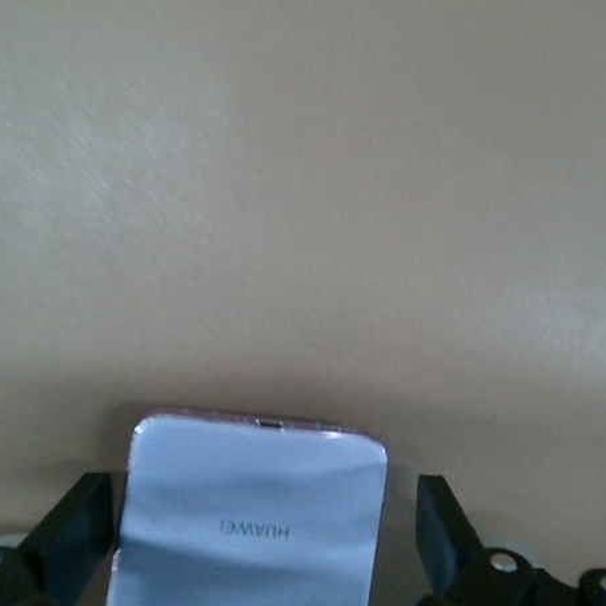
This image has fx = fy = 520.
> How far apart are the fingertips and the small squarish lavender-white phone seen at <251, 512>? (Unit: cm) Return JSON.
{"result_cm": 2.8}
